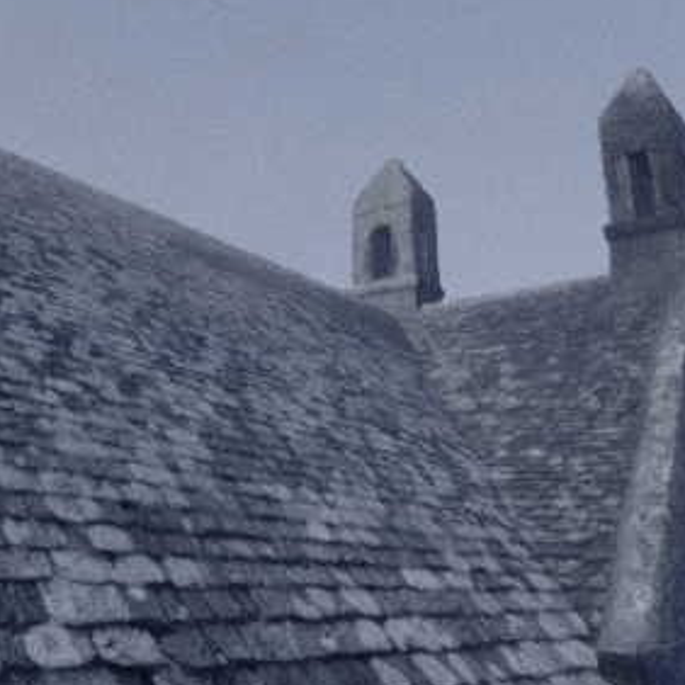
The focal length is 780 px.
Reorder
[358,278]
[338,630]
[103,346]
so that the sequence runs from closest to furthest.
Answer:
[338,630] < [103,346] < [358,278]

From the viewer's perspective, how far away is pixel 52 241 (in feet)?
29.1

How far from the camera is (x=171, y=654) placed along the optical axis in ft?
14.8

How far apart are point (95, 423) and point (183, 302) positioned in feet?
13.5

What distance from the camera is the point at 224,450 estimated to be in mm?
7049

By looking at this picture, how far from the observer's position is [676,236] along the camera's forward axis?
48.3 feet

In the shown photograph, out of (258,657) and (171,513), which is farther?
(171,513)

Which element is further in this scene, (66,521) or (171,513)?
(171,513)

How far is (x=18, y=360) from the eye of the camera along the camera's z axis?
5912 millimetres

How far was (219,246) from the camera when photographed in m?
14.1

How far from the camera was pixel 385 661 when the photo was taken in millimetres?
5993

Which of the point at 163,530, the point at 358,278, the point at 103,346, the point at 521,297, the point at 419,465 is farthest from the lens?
the point at 358,278

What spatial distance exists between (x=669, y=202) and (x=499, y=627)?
9.79 meters

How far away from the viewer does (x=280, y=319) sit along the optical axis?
1213 cm

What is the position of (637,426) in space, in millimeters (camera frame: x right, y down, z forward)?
(3829, 1024, 11796)

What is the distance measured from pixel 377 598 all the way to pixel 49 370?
3193 millimetres

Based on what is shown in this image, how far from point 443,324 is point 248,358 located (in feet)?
27.0

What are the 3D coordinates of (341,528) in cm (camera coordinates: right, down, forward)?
(-8, 160, 732)

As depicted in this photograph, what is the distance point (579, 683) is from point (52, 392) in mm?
5315

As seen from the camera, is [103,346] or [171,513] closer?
[171,513]

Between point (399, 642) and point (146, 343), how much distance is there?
3.57 meters

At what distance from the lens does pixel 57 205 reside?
408 inches

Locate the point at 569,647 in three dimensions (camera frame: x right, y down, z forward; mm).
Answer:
(2036, 2827, 8497)
